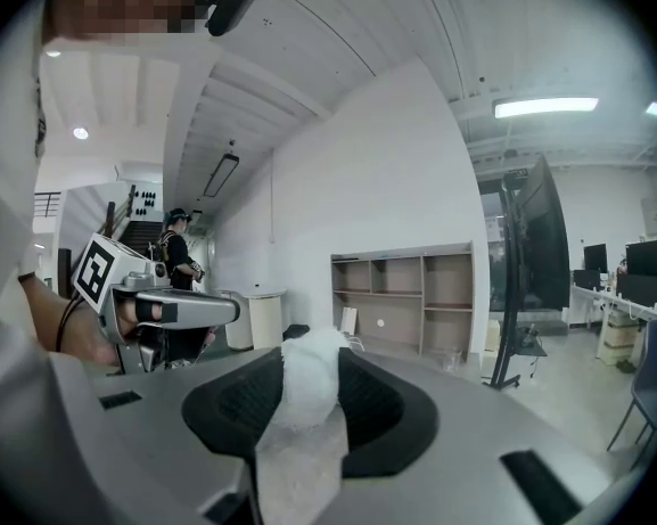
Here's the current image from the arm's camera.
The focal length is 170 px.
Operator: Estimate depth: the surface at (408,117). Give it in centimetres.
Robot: 95.5
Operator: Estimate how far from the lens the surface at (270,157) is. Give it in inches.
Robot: 83.0
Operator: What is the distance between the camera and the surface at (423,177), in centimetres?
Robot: 94.5
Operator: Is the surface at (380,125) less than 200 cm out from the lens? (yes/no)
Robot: yes
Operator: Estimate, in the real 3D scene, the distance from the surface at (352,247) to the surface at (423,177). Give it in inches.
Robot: 27.1
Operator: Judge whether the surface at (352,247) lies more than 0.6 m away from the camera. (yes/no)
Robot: yes
